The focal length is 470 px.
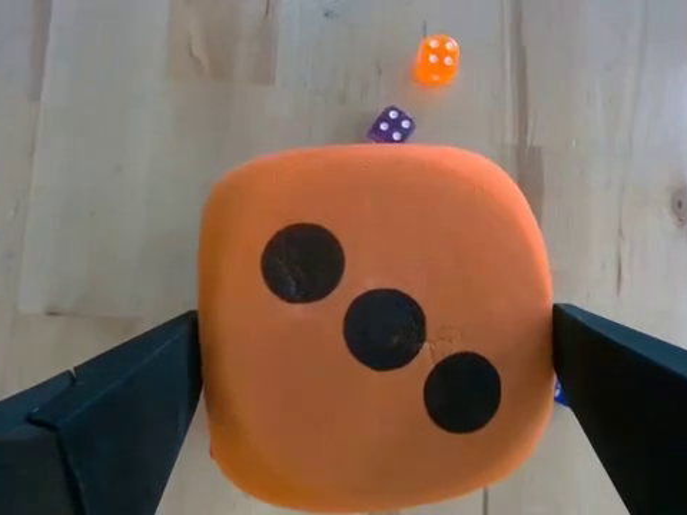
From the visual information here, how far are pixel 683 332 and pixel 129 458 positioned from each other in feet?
0.68

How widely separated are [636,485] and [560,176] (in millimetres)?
137

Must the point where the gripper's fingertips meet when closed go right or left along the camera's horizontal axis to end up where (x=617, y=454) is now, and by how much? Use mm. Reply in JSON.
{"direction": "right", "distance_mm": 40}

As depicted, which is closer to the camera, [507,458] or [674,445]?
[674,445]

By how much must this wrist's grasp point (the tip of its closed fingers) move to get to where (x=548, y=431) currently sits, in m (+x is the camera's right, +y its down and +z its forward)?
(0.069, 0.050, 0.072)

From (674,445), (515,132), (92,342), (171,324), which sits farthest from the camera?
(515,132)

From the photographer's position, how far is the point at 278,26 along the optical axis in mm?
184

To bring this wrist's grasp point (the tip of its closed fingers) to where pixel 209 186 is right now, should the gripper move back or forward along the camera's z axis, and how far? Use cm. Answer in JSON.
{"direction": "forward", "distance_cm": 6.8}

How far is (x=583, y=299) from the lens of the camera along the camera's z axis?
0.19 m

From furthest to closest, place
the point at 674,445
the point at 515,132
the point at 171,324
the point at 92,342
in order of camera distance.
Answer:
the point at 515,132 → the point at 92,342 → the point at 171,324 → the point at 674,445

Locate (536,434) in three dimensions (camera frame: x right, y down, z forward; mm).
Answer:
(42, 39, 102)

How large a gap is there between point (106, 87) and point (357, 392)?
6.07 inches

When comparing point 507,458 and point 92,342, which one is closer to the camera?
point 507,458

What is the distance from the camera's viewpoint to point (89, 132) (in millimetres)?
175

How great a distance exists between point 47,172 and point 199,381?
122 millimetres

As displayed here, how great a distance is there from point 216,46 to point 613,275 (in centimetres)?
18.4

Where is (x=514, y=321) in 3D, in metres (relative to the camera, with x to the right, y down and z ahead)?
(0.037, 0.014, 0.101)

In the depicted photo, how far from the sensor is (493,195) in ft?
0.34

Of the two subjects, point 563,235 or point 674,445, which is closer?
point 674,445

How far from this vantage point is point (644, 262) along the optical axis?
190 mm

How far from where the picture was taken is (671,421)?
0.237 feet

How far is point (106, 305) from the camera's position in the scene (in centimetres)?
17.1

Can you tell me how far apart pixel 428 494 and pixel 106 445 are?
2.55 inches

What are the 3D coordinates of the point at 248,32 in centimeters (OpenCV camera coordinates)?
(-3.8, -8.9, 18.3)

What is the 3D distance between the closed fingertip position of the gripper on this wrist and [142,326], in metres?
0.11

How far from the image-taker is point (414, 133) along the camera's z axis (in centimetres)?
18.6

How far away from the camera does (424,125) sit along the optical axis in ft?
0.61
